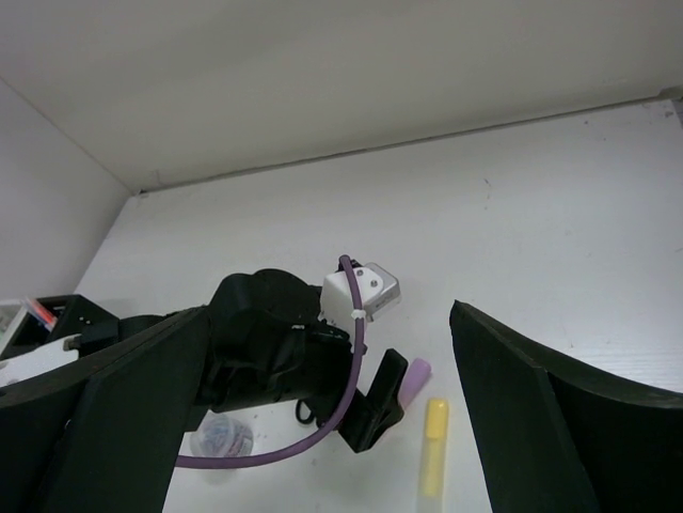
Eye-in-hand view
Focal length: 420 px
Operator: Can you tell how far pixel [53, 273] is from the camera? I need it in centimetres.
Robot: 88
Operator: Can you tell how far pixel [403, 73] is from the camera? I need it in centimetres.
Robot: 67
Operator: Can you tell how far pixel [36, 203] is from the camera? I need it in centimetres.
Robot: 87
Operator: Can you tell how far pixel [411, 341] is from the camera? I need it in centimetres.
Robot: 54
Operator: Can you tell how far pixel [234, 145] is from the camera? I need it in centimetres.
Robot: 87
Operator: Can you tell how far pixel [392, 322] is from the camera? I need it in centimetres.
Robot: 57
